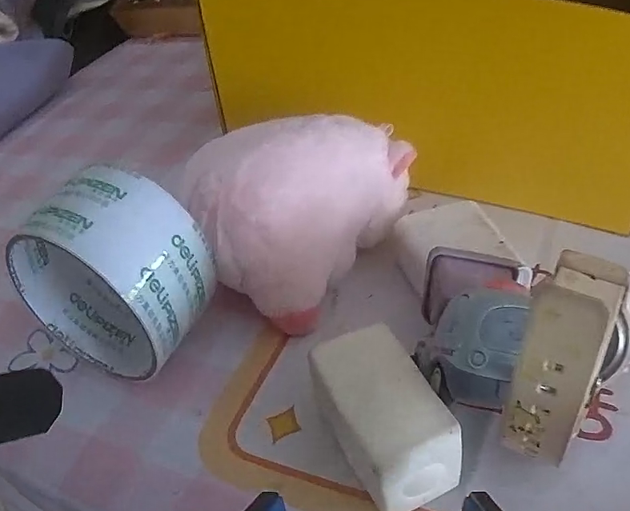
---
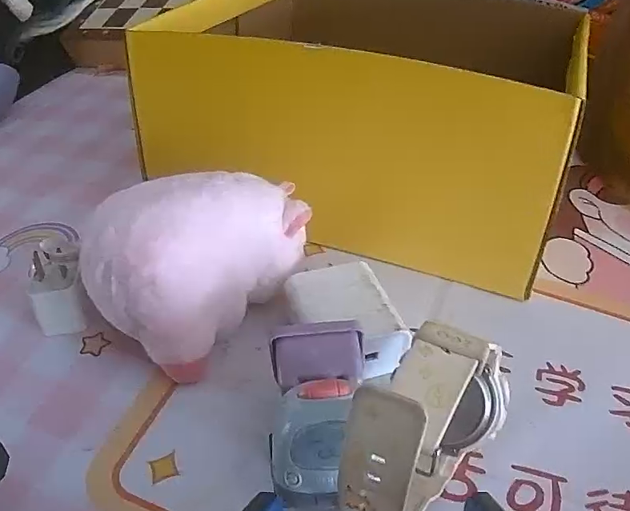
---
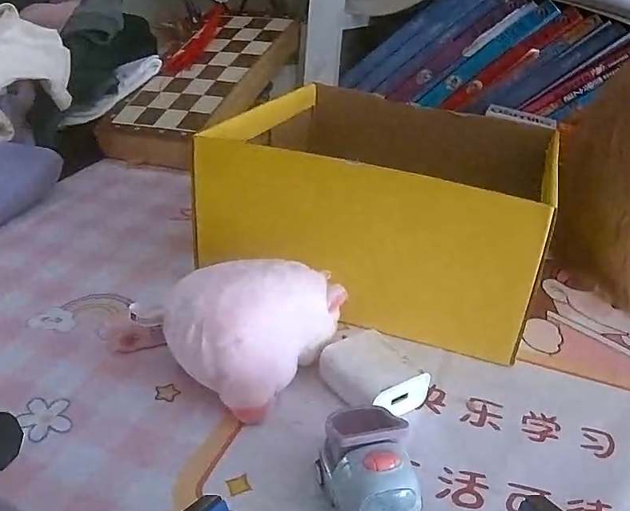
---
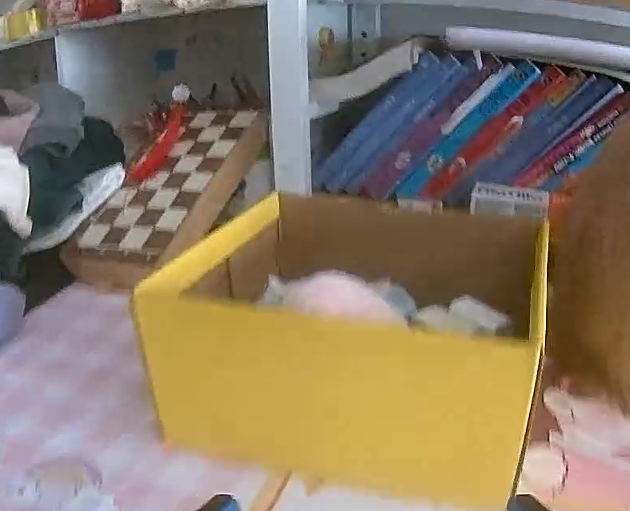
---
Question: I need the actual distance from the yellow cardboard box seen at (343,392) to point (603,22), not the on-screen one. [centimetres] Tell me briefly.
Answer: ~56.9 cm

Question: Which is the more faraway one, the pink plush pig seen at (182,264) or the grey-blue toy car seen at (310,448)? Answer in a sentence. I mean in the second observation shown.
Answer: That's the pink plush pig.

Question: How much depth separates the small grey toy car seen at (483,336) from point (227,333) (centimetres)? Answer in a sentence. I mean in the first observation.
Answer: Depth difference is 8.7 cm.

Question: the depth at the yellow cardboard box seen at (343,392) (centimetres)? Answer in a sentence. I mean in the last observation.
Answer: It's 31.4 cm away.

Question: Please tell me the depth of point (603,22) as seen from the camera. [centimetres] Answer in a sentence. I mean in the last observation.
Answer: That's 61.6 cm.

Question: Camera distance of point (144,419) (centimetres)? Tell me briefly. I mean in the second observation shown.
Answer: Maybe 24.3 cm.

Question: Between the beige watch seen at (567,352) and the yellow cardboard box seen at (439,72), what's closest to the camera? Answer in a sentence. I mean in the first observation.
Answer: The closer one is the beige watch.

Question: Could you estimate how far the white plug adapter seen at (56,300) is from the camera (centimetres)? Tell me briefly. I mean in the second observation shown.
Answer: Looks like 27.1 cm.

